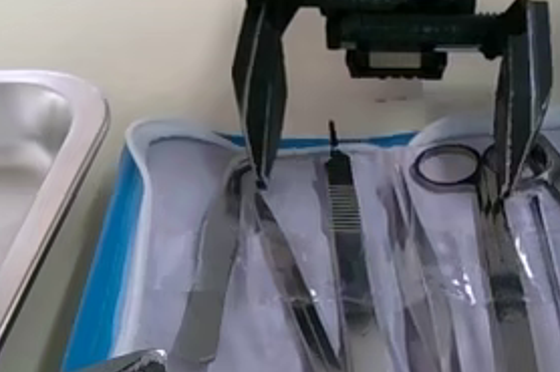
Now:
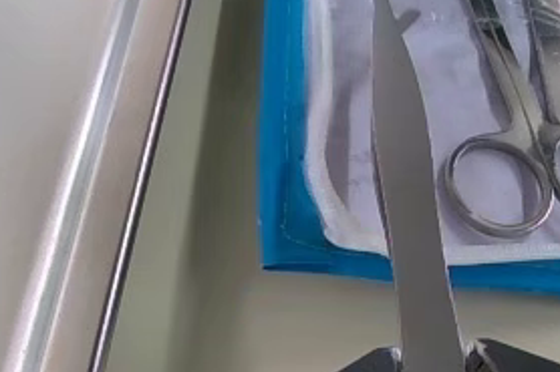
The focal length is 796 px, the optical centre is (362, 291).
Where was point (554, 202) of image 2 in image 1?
out of view
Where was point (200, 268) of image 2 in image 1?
out of view
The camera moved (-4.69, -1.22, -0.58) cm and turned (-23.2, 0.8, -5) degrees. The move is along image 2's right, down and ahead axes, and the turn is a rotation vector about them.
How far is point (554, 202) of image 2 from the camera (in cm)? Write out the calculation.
In image 1: out of view, so can't triangulate
Depth by eye: about 17.9 cm
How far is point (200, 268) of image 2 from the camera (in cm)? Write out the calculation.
In image 1: out of view, so can't triangulate
Depth by eye: about 17.9 cm
